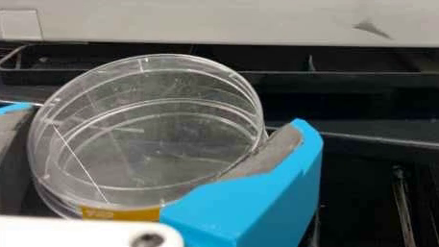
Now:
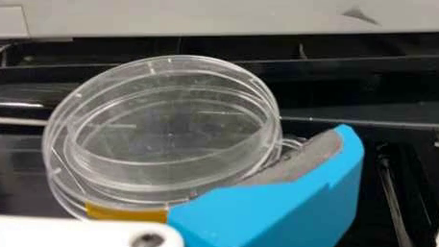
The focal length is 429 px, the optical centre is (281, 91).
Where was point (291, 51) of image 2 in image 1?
[302, 62]
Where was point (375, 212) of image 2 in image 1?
[385, 226]
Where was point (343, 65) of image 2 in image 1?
[352, 79]
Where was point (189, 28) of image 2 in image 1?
[199, 36]
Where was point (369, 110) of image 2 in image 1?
[378, 125]
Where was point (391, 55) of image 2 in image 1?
[403, 70]
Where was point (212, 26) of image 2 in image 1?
[222, 35]
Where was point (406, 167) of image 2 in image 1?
[420, 182]
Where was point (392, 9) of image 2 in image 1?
[406, 23]
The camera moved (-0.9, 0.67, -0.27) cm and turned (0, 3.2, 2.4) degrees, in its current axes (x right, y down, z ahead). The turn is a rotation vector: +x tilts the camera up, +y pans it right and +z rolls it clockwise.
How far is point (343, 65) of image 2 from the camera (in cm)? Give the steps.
Same point in image 1: (352, 79)
Lens distortion: small
Corrected for the turn = (352, 79) rotated by (0, -3.2, -2.4) degrees = (327, 77)
Shift in x = 327 - 343 = -16 px
Pixels from centre = 327 - 281 = 46 px
Depth = (focal length · move right - pixels from centre · move ahead) / shift = (429 · (-0.9) - 46 · (-0.27)) / (-16) = (-386.1 - (-12.42)) / (-16) = -373.68 / (-16) = 23.4 cm
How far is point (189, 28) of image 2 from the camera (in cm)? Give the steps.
Same point in image 1: (199, 36)
Lens distortion: small
Corrected for the turn = (199, 36) rotated by (0, -3.2, -2.4) degrees = (172, 39)
Shift in x = 172 - 189 = -17 px
Pixels from centre = 172 - 281 = -109 px
Depth = (focal length · move right - pixels from centre · move ahead) / shift = (429 · (-0.9) - (-109) · (-0.27)) / (-17) = (-386.1 - 29.43) / (-17) = -415.53 / (-17) = 24.4 cm
